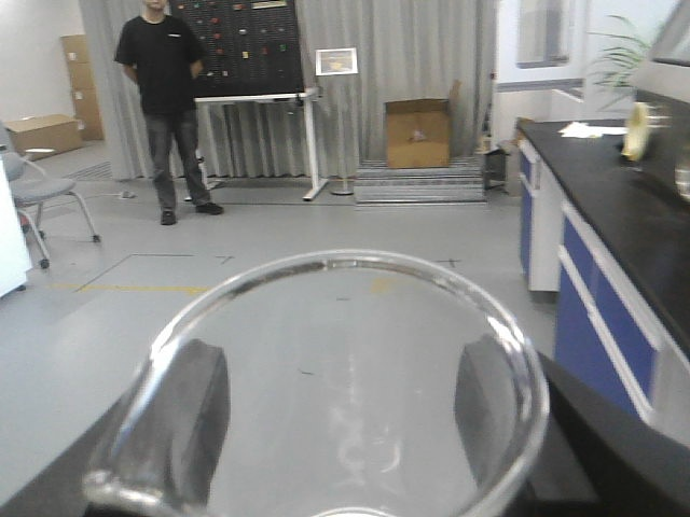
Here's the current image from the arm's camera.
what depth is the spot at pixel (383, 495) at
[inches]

Looks like 4.3 in.

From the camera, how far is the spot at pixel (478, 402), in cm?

10.1 cm or so.

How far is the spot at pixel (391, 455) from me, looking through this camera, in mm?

It's about 110 mm away.

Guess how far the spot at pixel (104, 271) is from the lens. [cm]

312.5 cm from the camera.

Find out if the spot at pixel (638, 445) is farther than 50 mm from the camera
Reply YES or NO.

YES

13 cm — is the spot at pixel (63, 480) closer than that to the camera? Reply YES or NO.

YES

